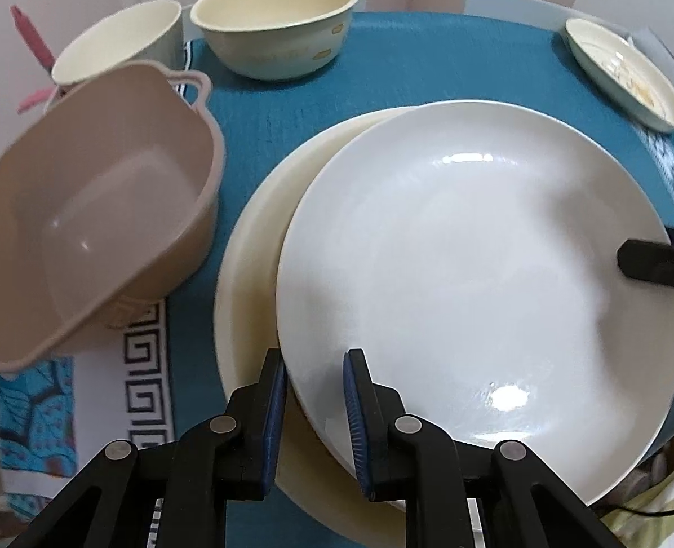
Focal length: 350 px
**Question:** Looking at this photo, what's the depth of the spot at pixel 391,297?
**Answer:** Estimated at 5.9 in.

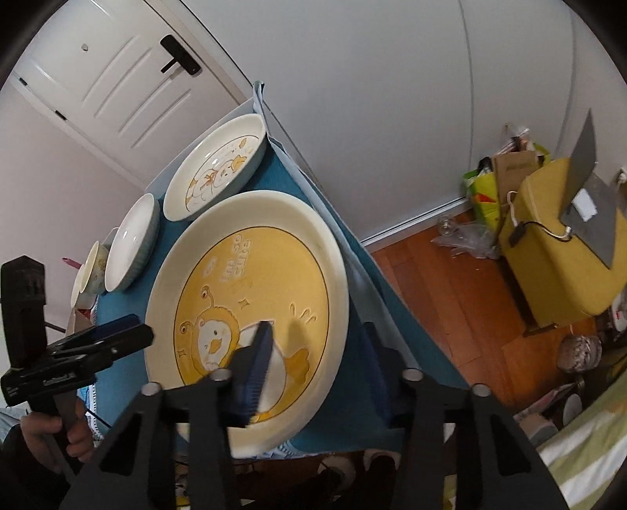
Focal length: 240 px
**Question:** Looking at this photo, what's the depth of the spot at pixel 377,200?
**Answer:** Estimated at 32.4 in.

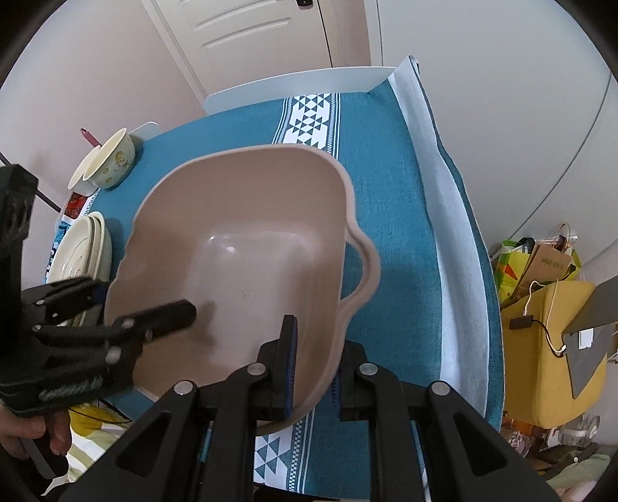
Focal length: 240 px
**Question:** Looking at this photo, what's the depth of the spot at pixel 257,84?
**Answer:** Estimated at 9.6 in.

